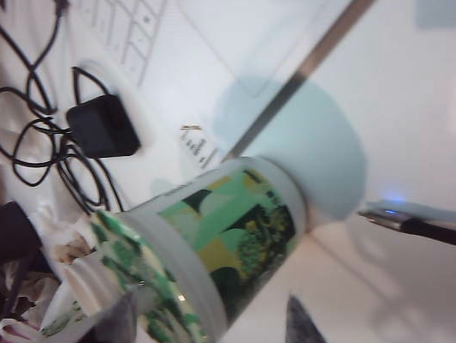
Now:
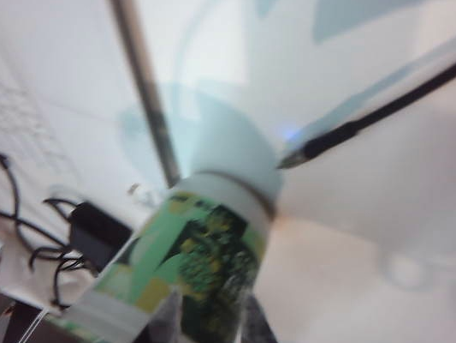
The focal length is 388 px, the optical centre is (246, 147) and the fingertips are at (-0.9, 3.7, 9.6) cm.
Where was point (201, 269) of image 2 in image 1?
[253, 253]
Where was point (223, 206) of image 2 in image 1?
[287, 208]
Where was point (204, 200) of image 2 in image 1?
[275, 193]
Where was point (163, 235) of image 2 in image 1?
[234, 204]
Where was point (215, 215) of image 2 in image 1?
[278, 212]
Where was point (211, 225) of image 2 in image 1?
[273, 220]
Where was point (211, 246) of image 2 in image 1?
[267, 238]
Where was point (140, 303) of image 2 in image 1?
[201, 254]
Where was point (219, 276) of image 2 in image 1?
[261, 266]
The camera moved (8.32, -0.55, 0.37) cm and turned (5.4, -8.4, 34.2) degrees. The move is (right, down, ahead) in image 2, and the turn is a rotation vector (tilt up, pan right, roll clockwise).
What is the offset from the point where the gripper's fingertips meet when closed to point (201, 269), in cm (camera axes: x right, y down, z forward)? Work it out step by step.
Match in image 1: (253, 253)
Lens distortion: small
Without the rotation = (253, 253) rotated by (-5.4, 8.4, -34.2) degrees = (381, 254)
Parallax in x = 381 − 201 = 180 px
Pixels from centre = 381 − 246 = 135 px
Depth = (focal length × move right − pixels from centre × move ahead) ÷ parallax = (388 × 8.32 − 135 × 0.37) ÷ 180 = (3228.16 − 49.95) ÷ 180 = 3178.21 ÷ 180 = 17.7 cm
Right of the camera = (x − centre x) × depth ÷ focal length = (201 − 246) × 17.7 ÷ 388 = -2.1 cm
Down from the camera = (y − centre y) × depth ÷ focal length = (269 − 147) × 17.7 ÷ 388 = 5.6 cm
From the fingertips = (right, down, depth) − fingertips = (-2.1, 5.6, 17.7) − (-0.9, 3.7, 9.6) = (-1.2, 1.9, 8.1) cm
If I closed now, would that point be between the fingertips? no
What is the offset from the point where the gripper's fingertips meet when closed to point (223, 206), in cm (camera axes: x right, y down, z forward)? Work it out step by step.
Match in image 1: (287, 208)
Lens distortion: small
Without the rotation = (287, 208) rotated by (-5.4, 8.4, -34.2) degrees = (384, 194)
Parallax in x = 384 − 223 = 161 px
Pixels from centre = 384 − 246 = 138 px
Depth = (focal length × move right − pixels from centre × move ahead) ÷ parallax = (388 × 8.32 − 138 × 0.37) ÷ 161 = (3228.16 − 51.06) ÷ 161 = 3177.1 ÷ 161 = 19.7 cm
Right of the camera = (x − centre x) × depth ÷ focal length = (223 − 246) × 19.7 ÷ 388 = -1.2 cm
Down from the camera = (y − centre y) × depth ÷ focal length = (206 − 147) × 19.7 ÷ 388 = 3.0 cm
From the fingertips = (right, down, depth) − fingertips = (-1.2, 3.0, 19.7) − (-0.9, 3.7, 9.6) = (-0.3, -0.7, 10.1) cm
If I closed now, would that point be between the fingertips? no
